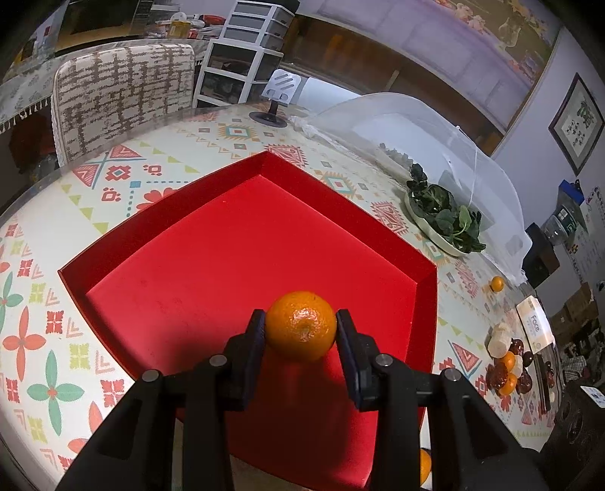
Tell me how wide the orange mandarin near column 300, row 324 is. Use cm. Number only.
3.5

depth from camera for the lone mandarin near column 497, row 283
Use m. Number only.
0.348

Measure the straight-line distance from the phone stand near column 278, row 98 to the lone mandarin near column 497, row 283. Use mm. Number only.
568

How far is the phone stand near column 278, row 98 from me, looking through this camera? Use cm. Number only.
36.7

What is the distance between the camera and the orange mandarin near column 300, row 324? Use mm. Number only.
103

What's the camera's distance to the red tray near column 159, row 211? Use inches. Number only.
5.7

